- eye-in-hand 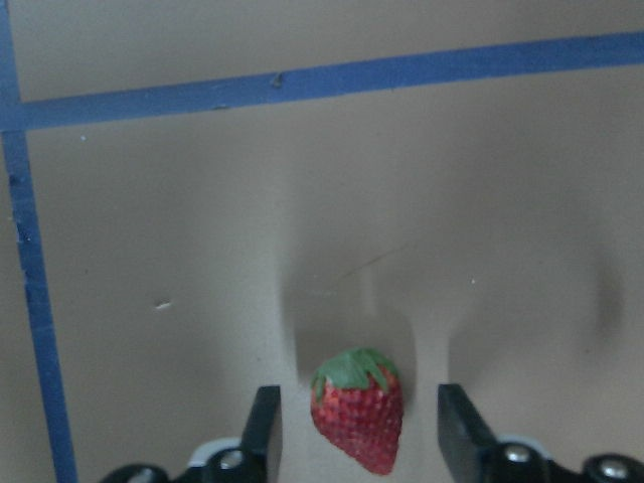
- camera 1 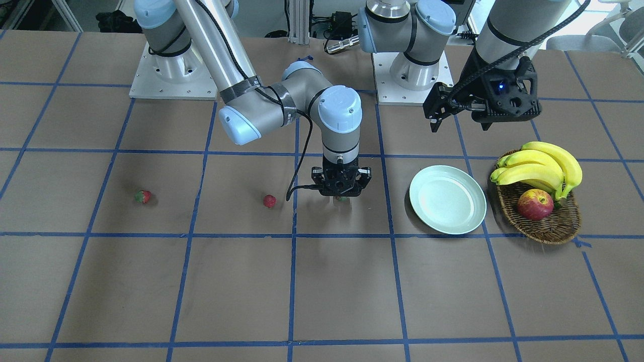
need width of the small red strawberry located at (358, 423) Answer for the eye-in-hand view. Close to 3.1 cm.
